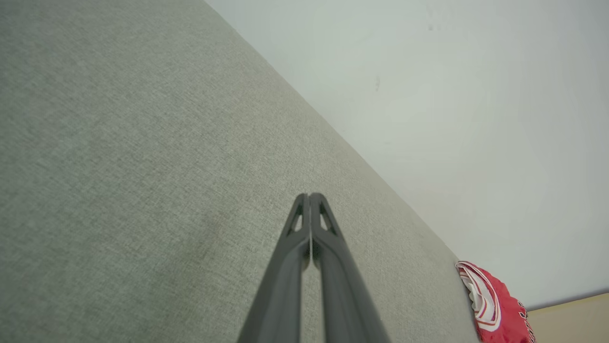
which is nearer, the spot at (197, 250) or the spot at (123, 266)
spot at (123, 266)

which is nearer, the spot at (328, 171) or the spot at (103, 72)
spot at (103, 72)

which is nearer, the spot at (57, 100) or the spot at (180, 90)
spot at (57, 100)

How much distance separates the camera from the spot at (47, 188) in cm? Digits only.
10.4

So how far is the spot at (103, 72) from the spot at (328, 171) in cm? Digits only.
22.1

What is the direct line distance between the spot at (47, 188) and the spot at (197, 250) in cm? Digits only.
7.6

